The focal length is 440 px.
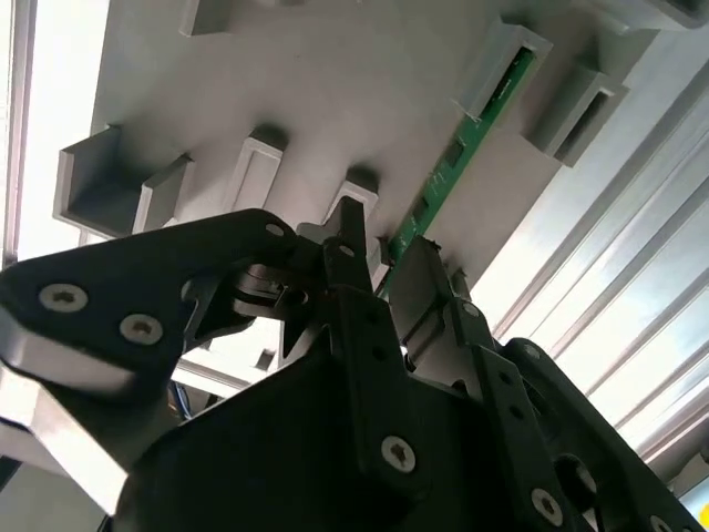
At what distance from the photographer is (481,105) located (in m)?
0.173

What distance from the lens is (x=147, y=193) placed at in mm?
178

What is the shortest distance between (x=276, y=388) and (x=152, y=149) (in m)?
0.173

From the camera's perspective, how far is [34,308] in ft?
0.212

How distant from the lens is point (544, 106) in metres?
0.190

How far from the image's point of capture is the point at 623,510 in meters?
0.082

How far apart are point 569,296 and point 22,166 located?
0.991ft

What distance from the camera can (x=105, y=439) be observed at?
0.063 m

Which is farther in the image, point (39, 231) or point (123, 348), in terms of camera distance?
point (39, 231)

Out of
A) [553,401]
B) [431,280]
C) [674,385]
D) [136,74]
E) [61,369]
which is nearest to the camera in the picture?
[61,369]

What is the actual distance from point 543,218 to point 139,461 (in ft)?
0.705

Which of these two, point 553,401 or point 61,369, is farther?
point 553,401

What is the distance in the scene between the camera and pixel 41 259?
7.3 centimetres

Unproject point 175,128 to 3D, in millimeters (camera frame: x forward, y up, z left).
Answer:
(201, 62, 82)

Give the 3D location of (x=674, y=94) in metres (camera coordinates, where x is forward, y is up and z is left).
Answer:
(0.193, 0.075, -0.143)

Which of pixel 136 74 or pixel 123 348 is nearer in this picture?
pixel 123 348

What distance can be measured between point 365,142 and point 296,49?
49 mm

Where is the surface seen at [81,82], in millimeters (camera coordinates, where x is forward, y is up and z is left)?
(200, 83, 125)

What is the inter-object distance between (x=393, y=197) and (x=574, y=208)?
0.093 metres

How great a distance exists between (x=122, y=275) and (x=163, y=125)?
147mm

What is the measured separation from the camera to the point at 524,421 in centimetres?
8.4

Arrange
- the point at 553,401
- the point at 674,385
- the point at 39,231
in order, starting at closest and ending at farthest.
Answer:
the point at 553,401 < the point at 39,231 < the point at 674,385

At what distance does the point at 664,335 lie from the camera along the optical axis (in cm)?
26.0
